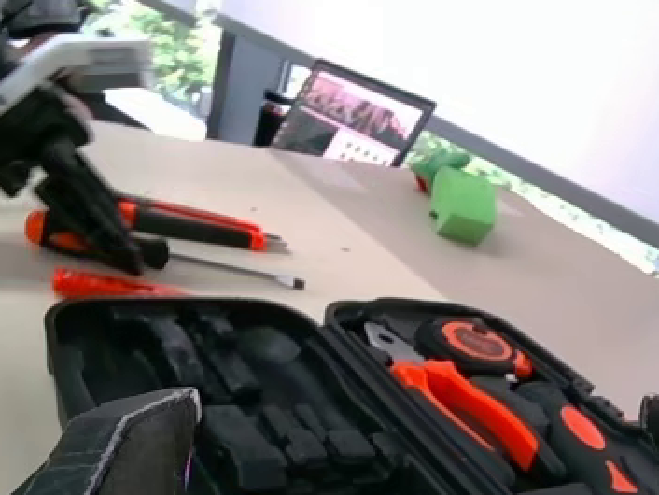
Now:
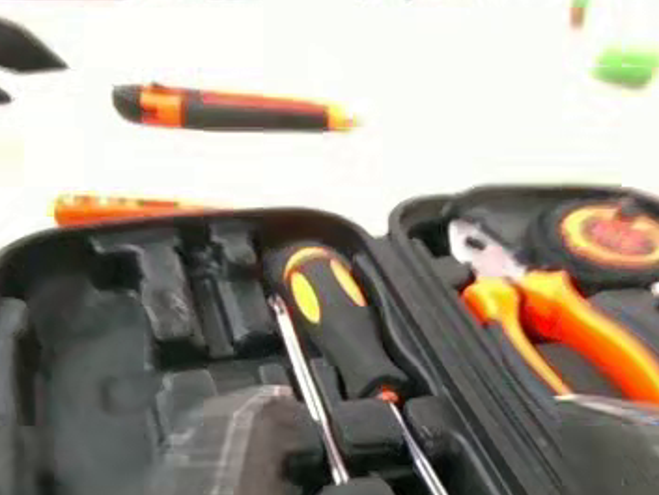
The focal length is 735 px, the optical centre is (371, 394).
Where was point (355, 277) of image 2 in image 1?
[309, 353]
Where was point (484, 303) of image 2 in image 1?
[403, 376]
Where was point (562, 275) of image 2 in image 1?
[450, 363]
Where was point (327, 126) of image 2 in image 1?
[250, 242]
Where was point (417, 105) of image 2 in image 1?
[305, 234]
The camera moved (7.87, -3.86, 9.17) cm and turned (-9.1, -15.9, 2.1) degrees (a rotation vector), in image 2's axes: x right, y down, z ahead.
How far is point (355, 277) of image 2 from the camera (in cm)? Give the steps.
Same point in image 1: (309, 353)
Lens distortion: small
Without the rotation = (309, 353) rotated by (9.1, 15.9, -2.1) degrees = (512, 230)
Disparity in x = 512 - 355 = 157 px
Pixels from centre = 512 - 371 = 141 px
Depth = (focal length · move right - pixels from centre · move ahead) / disparity = (735 · 7.87 - 141 · 9.17) / 157 = (5784.45 - 1292.97) / 157 = 4491.48 / 157 = 28.6 cm
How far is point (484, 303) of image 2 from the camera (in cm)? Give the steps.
Same point in image 1: (403, 376)
Lens distortion: small
Without the rotation = (403, 376) rotated by (9.1, 15.9, -2.1) degrees = (615, 248)
Disparity in x = 615 - 484 = 131 px
Pixels from centre = 615 - 371 = 244 px
Depth = (focal length · move right - pixels from centre · move ahead) / disparity = (735 · 7.87 - 244 · 9.17) / 131 = (5784.45 - 2237.48) / 131 = 3546.97 / 131 = 27.1 cm
